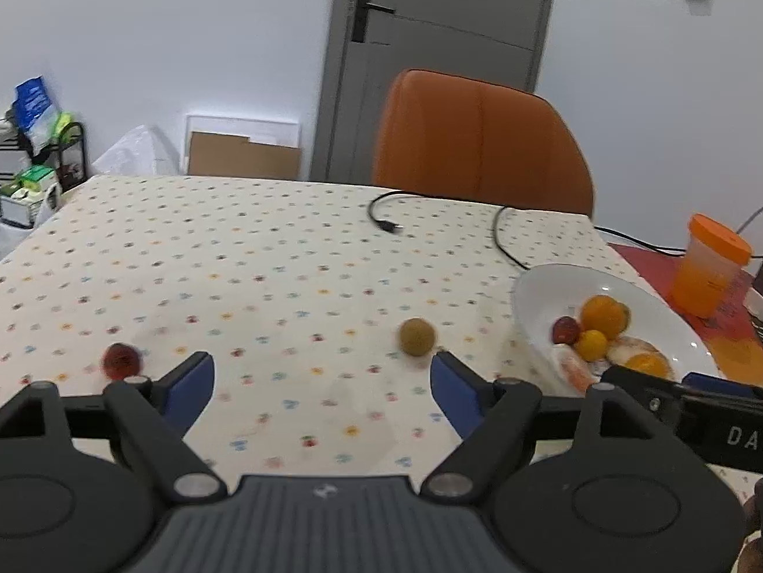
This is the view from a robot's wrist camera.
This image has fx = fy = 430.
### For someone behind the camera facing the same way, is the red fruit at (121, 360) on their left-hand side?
yes

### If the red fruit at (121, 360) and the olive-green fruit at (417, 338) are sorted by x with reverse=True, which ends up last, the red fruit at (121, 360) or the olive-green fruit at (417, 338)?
the red fruit

